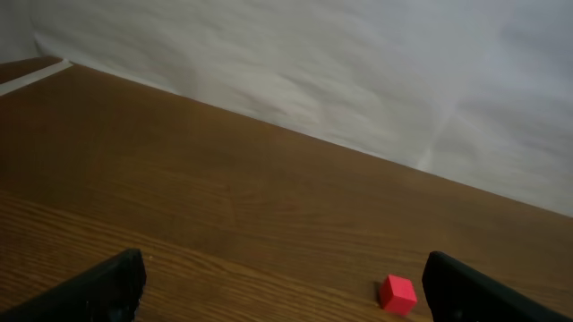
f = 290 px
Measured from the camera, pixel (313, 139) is 625 millimetres away.
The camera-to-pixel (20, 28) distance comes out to 585 millimetres.
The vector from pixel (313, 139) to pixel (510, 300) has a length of 566 millimetres.
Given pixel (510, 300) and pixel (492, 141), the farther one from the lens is pixel (492, 141).
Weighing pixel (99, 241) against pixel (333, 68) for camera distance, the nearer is pixel (99, 241).
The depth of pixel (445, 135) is 604 millimetres.
